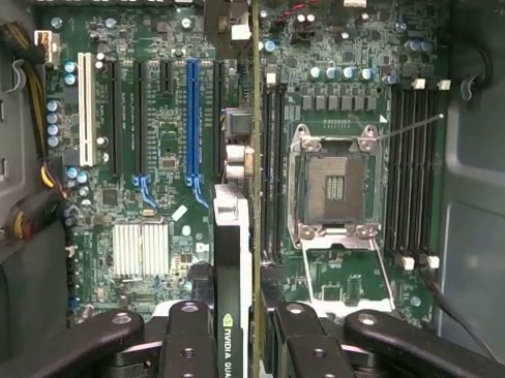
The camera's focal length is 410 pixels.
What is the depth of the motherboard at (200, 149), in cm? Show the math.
Real span ≈ 31.6 cm
Edges: (50, 148), (441, 152)
Span in the image = √((441 − 50)² + (152 − 148)²) = 391 px
Distance from the camera = focal length × real span ÷ span in the image = 410 × 31.6 ÷ 391 = 33.1 cm
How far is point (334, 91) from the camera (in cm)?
32.5
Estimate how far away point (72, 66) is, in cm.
30.9
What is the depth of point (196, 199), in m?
0.329
